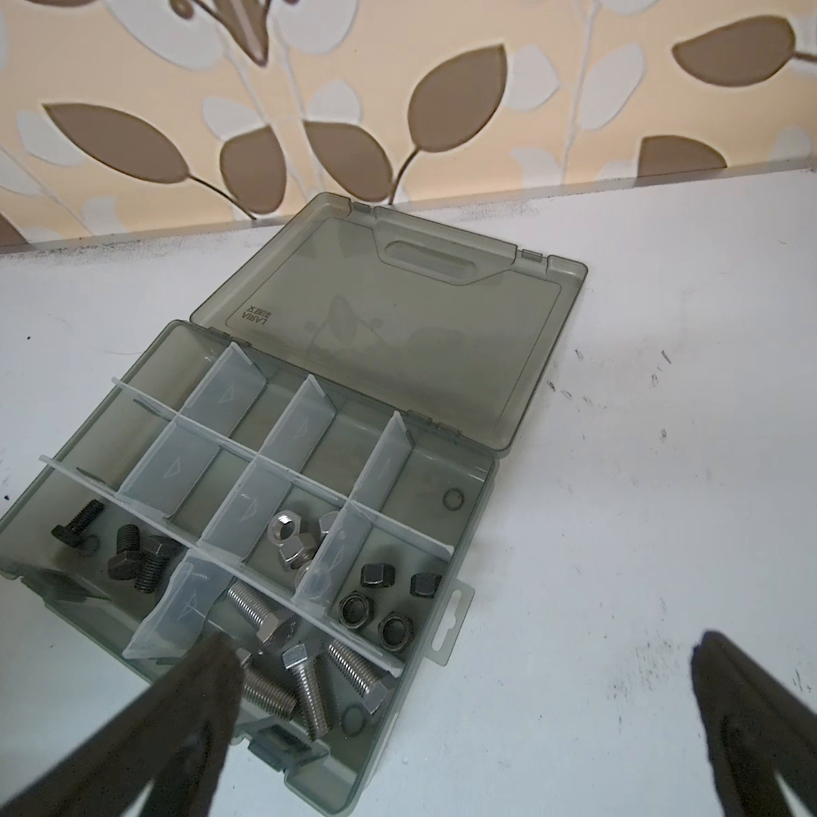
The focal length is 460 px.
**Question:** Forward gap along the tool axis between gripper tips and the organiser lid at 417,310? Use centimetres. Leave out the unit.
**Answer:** 34.7

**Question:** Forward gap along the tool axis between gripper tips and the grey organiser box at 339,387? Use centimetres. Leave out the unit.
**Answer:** 24.9

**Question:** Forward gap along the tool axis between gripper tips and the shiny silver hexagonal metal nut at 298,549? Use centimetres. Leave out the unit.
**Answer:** 17.6

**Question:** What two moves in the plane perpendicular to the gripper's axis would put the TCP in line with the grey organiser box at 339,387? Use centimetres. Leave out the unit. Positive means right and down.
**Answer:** -9.2, 6.1

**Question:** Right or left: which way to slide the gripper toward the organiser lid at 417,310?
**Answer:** left

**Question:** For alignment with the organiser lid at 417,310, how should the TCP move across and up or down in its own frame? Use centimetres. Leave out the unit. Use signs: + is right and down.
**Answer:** -4.1, 3.6

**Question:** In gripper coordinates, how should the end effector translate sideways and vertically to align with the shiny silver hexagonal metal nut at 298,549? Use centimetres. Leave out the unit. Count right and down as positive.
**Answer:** -11.3, 14.1

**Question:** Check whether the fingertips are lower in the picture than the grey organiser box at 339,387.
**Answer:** yes

